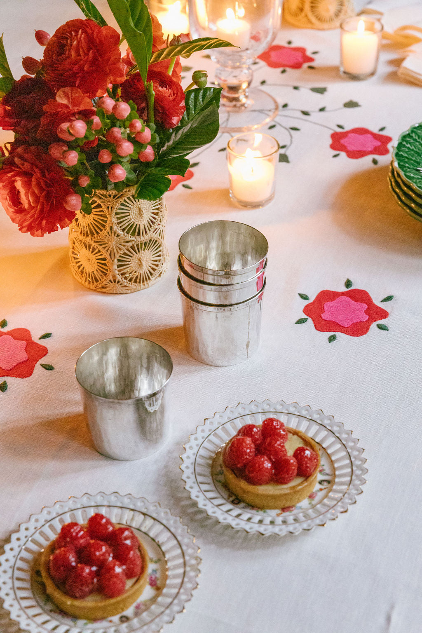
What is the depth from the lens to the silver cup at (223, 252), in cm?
80.1
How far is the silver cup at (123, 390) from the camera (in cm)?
66.4
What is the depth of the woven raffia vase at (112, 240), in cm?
84.1
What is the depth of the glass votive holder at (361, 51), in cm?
135.4
